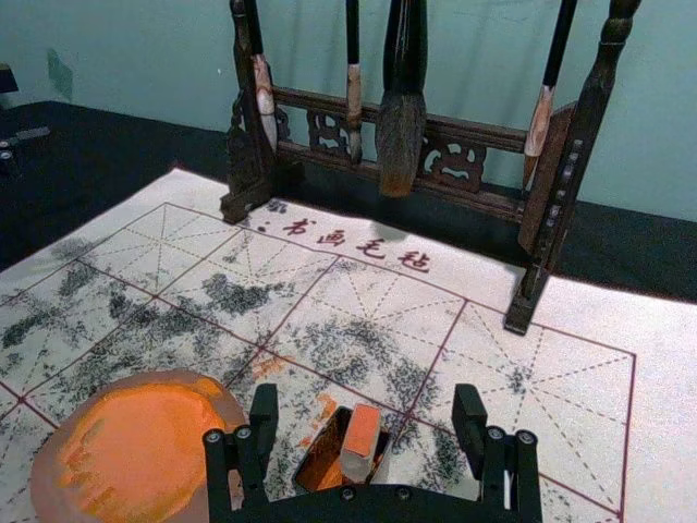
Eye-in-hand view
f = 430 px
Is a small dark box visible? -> yes
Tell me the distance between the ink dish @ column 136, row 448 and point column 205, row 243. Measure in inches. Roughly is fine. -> around 7 in
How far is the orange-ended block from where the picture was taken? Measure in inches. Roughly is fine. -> around 6 in
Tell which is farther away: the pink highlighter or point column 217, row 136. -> I don't see the pink highlighter anywhere in the frame.
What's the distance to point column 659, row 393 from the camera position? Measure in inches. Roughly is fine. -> around 9 in
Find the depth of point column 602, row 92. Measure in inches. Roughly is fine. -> around 8 in
